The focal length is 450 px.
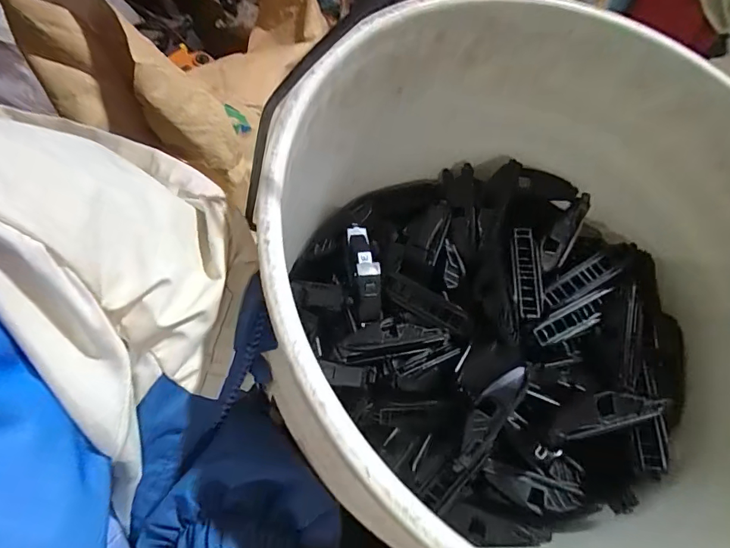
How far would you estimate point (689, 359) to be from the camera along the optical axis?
1.028 feet

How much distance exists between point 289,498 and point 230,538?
27 mm

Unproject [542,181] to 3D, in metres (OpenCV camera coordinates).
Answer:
(0.141, -0.074, 0.359)

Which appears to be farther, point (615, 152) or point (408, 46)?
point (615, 152)

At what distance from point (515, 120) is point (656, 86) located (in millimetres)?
83

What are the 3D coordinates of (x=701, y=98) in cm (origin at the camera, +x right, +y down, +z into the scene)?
(19.5, -10.2, 26.2)

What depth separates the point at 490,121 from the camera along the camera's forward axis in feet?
1.046

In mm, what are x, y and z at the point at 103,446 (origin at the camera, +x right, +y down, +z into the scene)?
(-87, 57, 150)

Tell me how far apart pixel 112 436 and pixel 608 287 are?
1.033 feet

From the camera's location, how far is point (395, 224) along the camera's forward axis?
375 mm

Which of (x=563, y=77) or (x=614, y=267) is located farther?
(x=614, y=267)

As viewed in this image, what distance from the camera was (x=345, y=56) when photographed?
0.197 metres

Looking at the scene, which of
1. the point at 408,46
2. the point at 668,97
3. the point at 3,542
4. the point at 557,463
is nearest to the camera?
the point at 3,542

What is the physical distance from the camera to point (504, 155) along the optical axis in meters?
0.350

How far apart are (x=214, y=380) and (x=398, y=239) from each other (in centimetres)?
20.9

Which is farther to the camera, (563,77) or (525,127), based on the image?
(525,127)

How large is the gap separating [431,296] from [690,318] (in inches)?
7.22

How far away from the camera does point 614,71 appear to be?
26.9 cm

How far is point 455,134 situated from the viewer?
327 mm

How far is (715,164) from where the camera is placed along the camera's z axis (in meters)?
0.286

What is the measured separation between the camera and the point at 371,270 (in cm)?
31.9

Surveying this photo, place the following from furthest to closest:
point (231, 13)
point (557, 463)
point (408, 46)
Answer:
point (231, 13) → point (557, 463) → point (408, 46)

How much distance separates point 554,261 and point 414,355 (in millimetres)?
126
